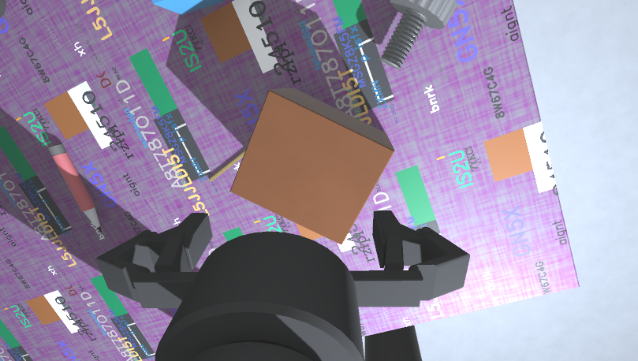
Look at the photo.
How far is the spot at (147, 357) away from the bolt at pixel (415, 15) in meters? A rough figure will do.
Answer:
0.52 m.
What is the range offset of the marker at pixel (74, 183) behind the bolt at pixel (415, 15) in meters? A rough figure will do.
Answer:
0.11 m.
what is distance between the box at pixel (311, 163) and the marker at pixel (74, 183)
In meters, please. A rough figure will do.
Answer:
0.29 m.
Depth difference? the spot at (601, 269) vs. the spot at (147, 357). In meters, please. A rough figure will do.
Answer:
0.72 m.
please estimate depth for the box at pixel (311, 163)
In meters, please. A rough figure will do.
Answer:
0.22 m.
Tell me the distance from the viewpoint to the spot at (170, 131). In meters, please. A rough figure will do.
Answer:
0.32 m.
